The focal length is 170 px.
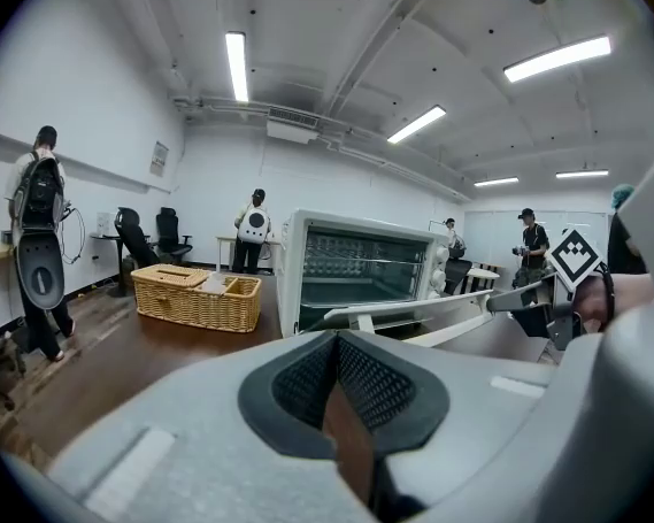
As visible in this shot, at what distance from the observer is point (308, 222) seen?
0.29 meters

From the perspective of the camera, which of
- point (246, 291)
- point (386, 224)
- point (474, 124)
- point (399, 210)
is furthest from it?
point (399, 210)

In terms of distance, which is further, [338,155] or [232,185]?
[338,155]

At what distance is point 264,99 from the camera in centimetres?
244.4

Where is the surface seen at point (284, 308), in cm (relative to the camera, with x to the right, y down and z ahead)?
(-8.0, 9.0, 32.1)

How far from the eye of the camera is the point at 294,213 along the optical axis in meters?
0.28

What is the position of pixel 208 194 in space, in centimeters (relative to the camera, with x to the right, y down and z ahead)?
(-243.2, -131.9, 301.5)

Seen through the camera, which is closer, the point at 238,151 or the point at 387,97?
the point at 387,97

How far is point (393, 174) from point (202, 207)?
457.5 centimetres

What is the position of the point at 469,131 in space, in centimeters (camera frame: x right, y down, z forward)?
(308.1, -276.6, 246.9)

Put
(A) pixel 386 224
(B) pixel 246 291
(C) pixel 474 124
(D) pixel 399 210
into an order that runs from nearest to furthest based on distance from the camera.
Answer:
(A) pixel 386 224 < (B) pixel 246 291 < (C) pixel 474 124 < (D) pixel 399 210

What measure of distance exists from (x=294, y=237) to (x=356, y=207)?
12.849ft

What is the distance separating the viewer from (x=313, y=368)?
0.09 m

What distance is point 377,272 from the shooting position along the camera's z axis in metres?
0.60

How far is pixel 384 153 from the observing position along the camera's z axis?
3581 millimetres

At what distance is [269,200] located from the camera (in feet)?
11.09

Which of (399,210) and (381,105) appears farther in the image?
(399,210)

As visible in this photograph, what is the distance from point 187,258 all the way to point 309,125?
3.58 m

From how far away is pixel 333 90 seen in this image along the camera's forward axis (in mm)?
2105

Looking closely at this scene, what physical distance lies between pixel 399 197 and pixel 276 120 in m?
3.42

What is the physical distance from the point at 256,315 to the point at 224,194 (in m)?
3.63

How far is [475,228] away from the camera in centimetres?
437.3

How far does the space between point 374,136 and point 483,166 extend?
3.62 meters
